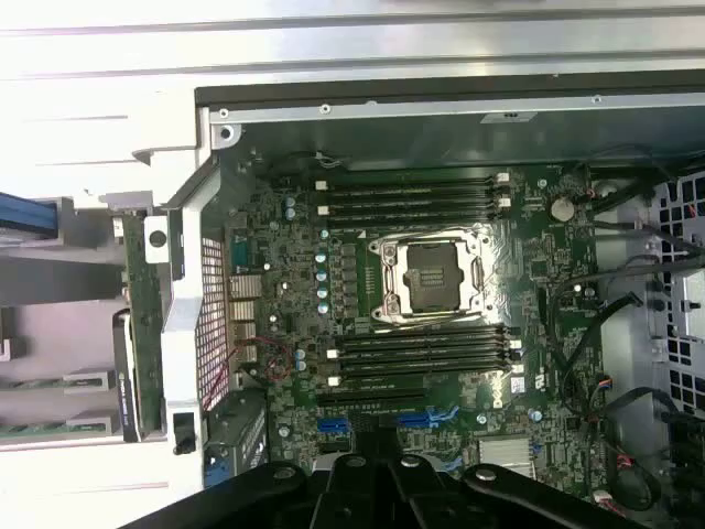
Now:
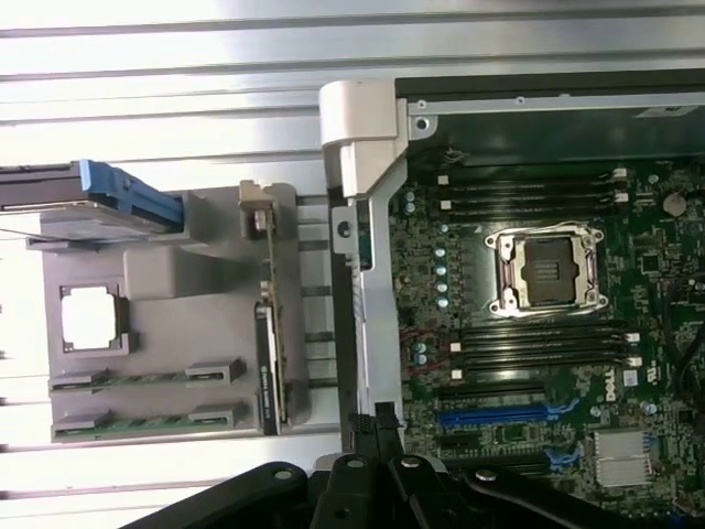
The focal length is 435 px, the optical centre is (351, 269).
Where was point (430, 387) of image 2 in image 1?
[312, 393]
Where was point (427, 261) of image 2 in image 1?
[310, 267]
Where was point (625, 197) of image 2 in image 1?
[507, 202]
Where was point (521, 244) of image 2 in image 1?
[404, 249]
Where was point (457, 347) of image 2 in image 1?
[334, 354]
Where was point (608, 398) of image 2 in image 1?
[495, 405]
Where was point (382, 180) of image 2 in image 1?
[196, 189]
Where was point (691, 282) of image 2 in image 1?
[576, 288]
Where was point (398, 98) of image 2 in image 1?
[199, 107]
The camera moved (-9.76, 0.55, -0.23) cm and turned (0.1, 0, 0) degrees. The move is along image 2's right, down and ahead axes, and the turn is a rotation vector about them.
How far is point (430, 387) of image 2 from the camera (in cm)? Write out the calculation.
Same point in image 1: (312, 393)
Lens distortion: small
Without the rotation = (312, 393) rotated by (-0.1, 0, 0) degrees = (312, 394)
Disparity in x = 312 - 430 = -118 px
Pixels from centre = 312 - 351 = -39 px
Depth = (focal length * move right - pixels from centre * move ahead) / disparity = (435 * (-9.76) - (-39) * (-0.23)) / (-118) = (-4245.6 - 8.97) / (-118) = -4254.57 / (-118) = 36.1 cm
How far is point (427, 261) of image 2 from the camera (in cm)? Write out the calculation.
Same point in image 1: (310, 267)
Lens distortion: small
Without the rotation = (310, 267) rotated by (-0.1, 0, 0) degrees = (310, 268)
Disparity in x = 310 - 427 = -117 px
Pixels from centre = 310 - 351 = -41 px
Depth = (focal length * move right - pixels from centre * move ahead) / disparity = (435 * (-9.76) - (-41) * (-0.23)) / (-117) = (-4245.6 - 9.43) / (-117) = -4255.03 / (-117) = 36.4 cm
